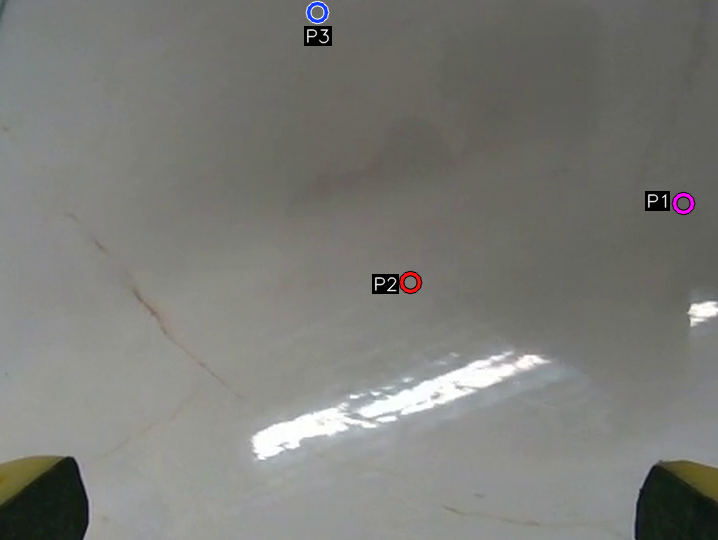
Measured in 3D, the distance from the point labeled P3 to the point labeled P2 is six centimetres.
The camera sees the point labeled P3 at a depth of twelve centimetres.
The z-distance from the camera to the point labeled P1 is eleven centimetres.
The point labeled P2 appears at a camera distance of thirteen centimetres.
